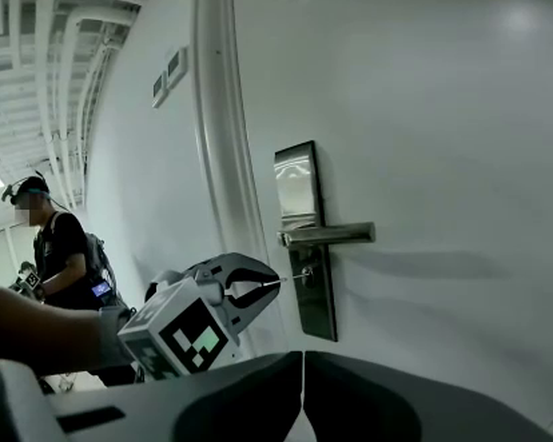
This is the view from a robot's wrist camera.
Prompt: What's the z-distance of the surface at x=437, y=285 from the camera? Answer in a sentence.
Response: Looking through the camera, the surface at x=437, y=285 is about 19.5 centimeters away.

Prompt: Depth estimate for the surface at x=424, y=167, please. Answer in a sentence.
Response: The z-distance from the camera to the surface at x=424, y=167 is 19.4 centimeters.

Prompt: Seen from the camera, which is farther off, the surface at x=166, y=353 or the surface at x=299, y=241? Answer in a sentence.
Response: Looking at the surface at x=166, y=353 and the surface at x=299, y=241, the one further back is the surface at x=299, y=241.

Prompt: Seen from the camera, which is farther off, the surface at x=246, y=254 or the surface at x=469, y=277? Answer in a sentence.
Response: Seen from the camera, of the surface at x=246, y=254 and the surface at x=469, y=277 the further one is the surface at x=246, y=254.

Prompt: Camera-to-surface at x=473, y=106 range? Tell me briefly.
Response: The surface at x=473, y=106 sits 14.5 centimeters from the camera.

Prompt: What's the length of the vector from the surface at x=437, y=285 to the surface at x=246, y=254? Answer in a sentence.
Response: distance from the surface at x=437, y=285 to the surface at x=246, y=254 is roughly 33.4 centimeters

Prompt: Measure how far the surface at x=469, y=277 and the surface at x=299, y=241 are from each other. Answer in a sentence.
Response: The surface at x=299, y=241 lies at a distance from the surface at x=469, y=277 of about 21.5 centimeters.

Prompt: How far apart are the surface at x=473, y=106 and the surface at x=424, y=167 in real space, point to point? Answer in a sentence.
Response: The vector from the surface at x=473, y=106 to the surface at x=424, y=167 has a length of 9.1 centimeters.

